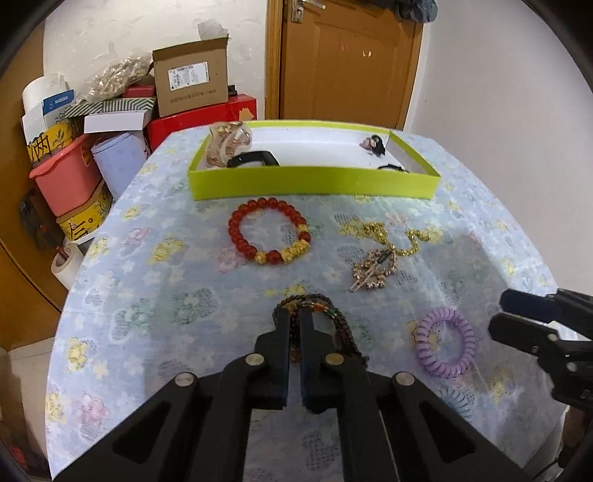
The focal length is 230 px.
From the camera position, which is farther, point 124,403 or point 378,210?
point 378,210

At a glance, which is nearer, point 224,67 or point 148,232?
point 148,232

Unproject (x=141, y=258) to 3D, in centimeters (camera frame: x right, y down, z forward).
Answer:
(-12.8, 0.3, 16.1)

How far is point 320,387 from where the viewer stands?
66 mm

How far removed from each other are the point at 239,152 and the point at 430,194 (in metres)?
0.248

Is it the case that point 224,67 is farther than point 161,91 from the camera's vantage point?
Yes

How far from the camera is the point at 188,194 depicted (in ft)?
0.723

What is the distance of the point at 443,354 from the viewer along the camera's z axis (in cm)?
11.9

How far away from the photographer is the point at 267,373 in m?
0.073

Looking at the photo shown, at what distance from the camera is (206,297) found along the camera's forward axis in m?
0.143

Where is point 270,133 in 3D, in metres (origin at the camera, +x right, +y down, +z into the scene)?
(-0.034, -0.180, 0.304)

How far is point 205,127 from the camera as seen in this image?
0.376 meters

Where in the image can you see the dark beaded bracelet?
[329,311]

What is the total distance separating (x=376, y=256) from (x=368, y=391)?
130 mm

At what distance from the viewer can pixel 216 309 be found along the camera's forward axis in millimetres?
138

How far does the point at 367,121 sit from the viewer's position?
107.9 cm

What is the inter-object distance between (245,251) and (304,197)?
91 mm

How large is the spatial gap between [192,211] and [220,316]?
0.382ft
